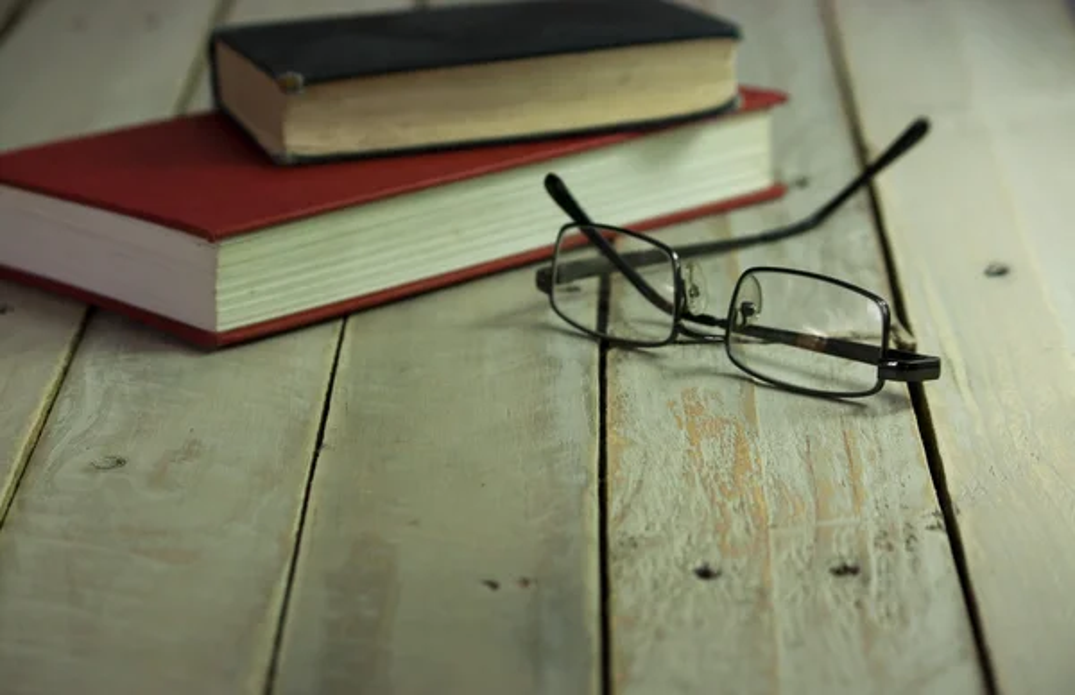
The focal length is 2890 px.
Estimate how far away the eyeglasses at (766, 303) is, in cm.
94.8
